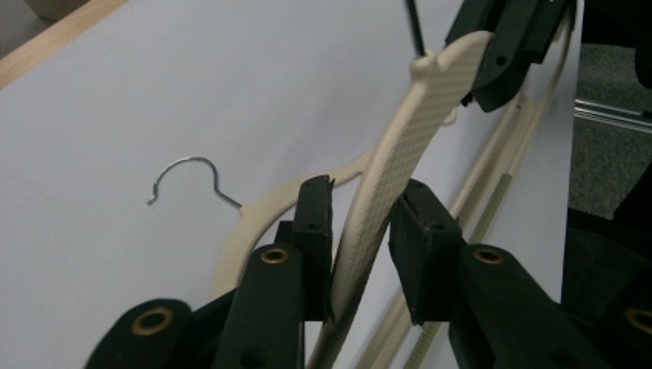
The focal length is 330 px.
Operator: Quick sanity check: pixel [8, 134] more than 10cm out from the camera? Return a boolean.
Robot: True
Operator: Estimate depth: pixel [180, 279]. Tell me briefly.
Robot: The depth at pixel [180, 279] is 20.7cm.
Operator: What's the length of the vector from pixel [552, 71] to pixel [74, 100]? Tell me briefly.
Robot: The estimated distance from pixel [74, 100] to pixel [552, 71] is 43.6cm.
Operator: Work out whether pixel [552, 71] or pixel [39, 40] is the more distant one. Use a full sentence.
Robot: Ranking pixel [552, 71] and pixel [39, 40] by depth, the farther comes out as pixel [39, 40].
Operator: Could you check if pixel [432, 340] is closer to the camera than 40cm? Return a boolean.
Robot: True
Operator: How much distance separates the camera from pixel [74, 100]? Tell me briefly.
Robot: Pixel [74, 100] lies at roughly 31.0cm from the camera.
Operator: Depth reading at pixel [545, 96]? Tell me briefly.
Robot: From the viewpoint of this photo, pixel [545, 96] is 27.4cm away.
